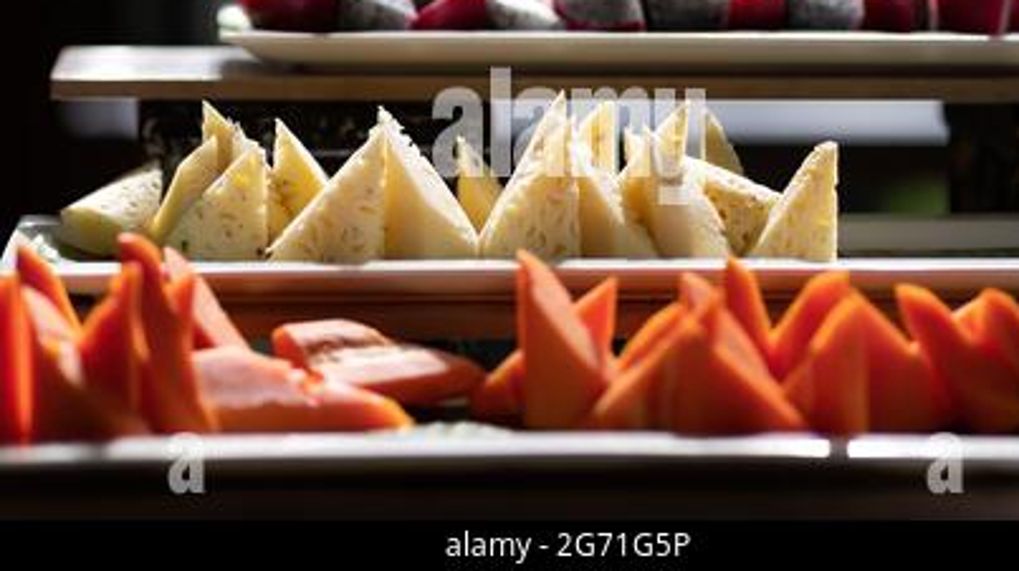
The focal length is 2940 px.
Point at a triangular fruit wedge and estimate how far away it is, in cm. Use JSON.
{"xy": [286, 397], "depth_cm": 106.9}
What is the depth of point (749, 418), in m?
1.046
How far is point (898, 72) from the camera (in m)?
1.502
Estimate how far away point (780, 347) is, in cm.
108.8
